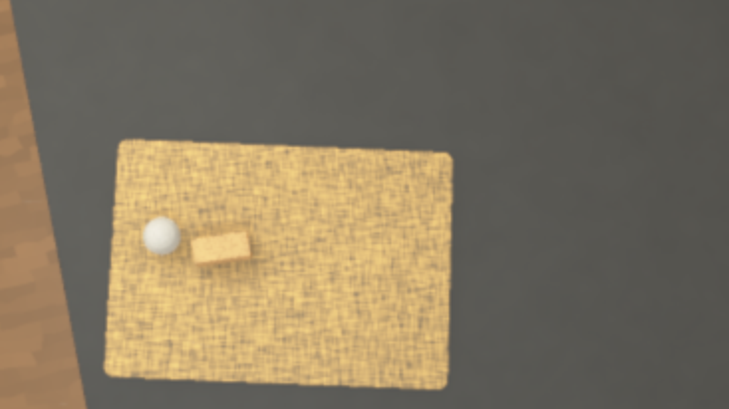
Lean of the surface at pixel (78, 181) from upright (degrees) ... 90
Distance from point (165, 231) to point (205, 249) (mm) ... 46
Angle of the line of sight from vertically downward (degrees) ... 10
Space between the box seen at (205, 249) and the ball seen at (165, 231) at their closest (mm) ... 14
